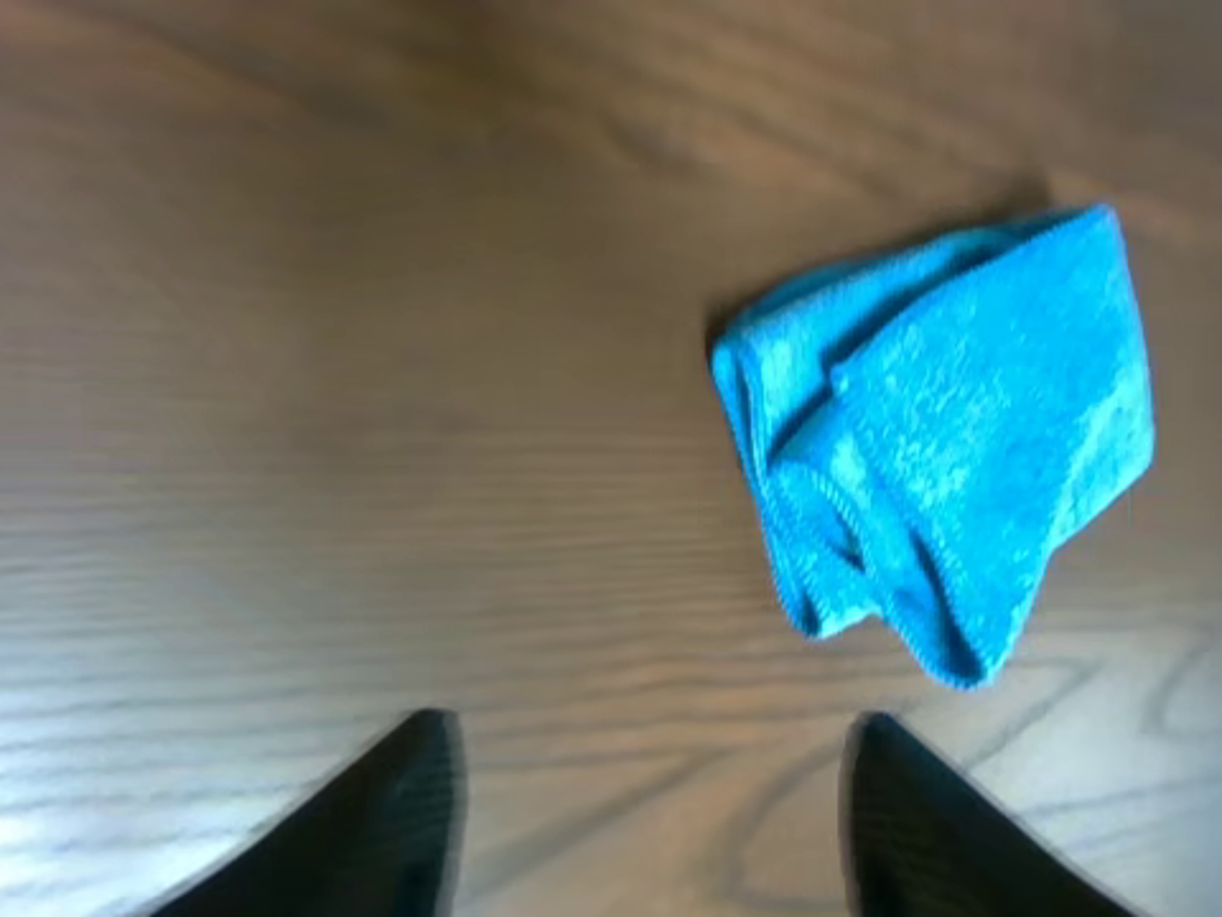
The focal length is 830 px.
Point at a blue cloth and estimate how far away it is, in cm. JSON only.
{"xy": [930, 378], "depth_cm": 24.4}
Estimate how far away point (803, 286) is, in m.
0.260
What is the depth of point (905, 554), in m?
0.245
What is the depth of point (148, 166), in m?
0.178
